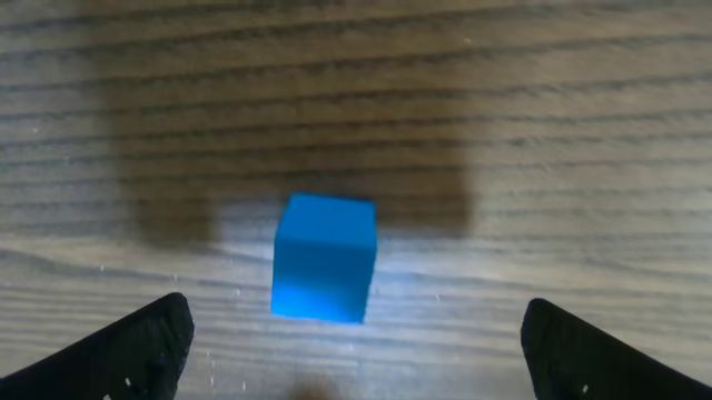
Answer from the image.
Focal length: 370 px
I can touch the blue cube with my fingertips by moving 0.008 meters left, 0.021 meters up and 0.004 meters forward.
